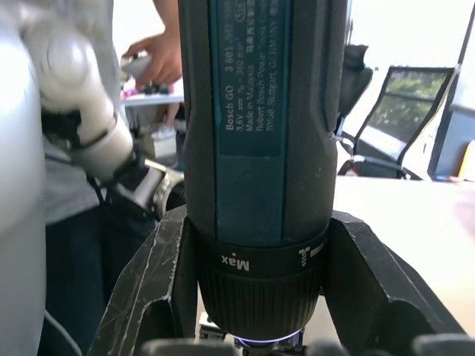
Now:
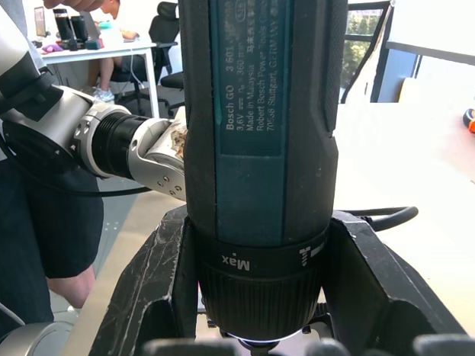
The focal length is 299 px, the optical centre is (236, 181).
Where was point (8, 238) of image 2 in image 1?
[82, 274]
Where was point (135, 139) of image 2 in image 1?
hidden
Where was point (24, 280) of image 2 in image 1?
[88, 312]
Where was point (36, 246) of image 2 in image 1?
[101, 282]
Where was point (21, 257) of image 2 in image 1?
[89, 291]
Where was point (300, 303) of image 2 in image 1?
on the gripper
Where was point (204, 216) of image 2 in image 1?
on the gripper
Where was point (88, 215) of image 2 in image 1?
hidden
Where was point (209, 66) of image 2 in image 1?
on the gripper
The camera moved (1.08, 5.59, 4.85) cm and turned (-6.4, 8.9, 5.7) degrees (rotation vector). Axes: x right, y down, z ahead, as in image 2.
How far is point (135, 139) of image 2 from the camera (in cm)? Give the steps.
In image 1: hidden, so can't triangulate
Estimated depth ≈ 23.1 cm
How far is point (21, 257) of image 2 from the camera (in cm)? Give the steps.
In image 1: (89, 291)
Lens distortion: small
Corrected for the turn = (89, 291) rotated by (6.4, -8.9, -5.7) degrees = (45, 279)
Parallax in x = 45 - 21 = 24 px
Pixels from centre = 45 - 236 = -191 px
Depth = (focal length * move right - pixels from centre * move ahead) / parallax = (299 * 1.08 - (-191) * 4.85) / 24 = (322.92 - (-926.35)) / 24 = 1249.27 / 24 = 52.1 cm
